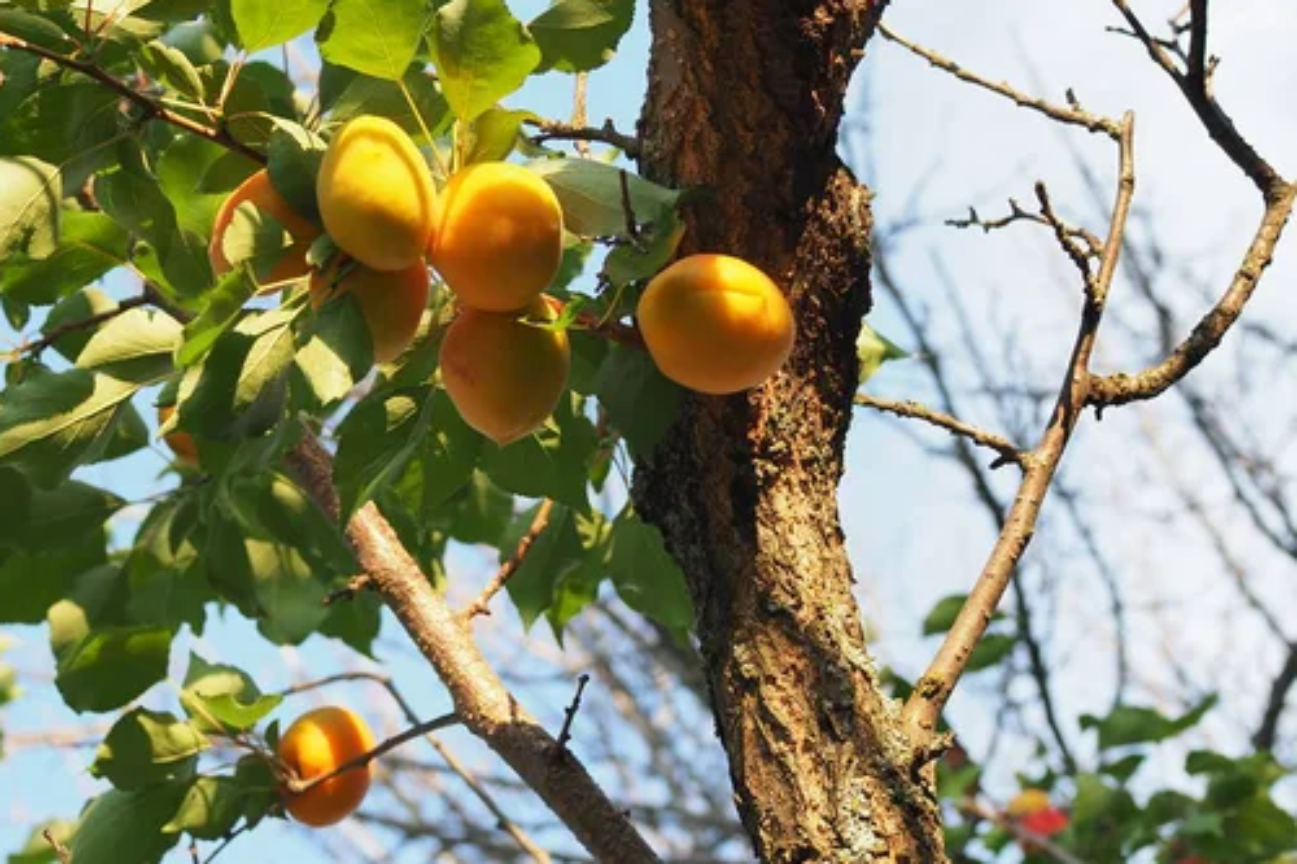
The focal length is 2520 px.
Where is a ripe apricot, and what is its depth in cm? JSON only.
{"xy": [717, 325], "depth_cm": 69.7}
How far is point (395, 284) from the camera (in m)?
0.710
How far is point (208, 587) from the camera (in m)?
1.016
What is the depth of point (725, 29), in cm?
73.1
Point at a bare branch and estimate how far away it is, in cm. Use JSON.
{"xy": [1033, 478], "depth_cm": 78.7}
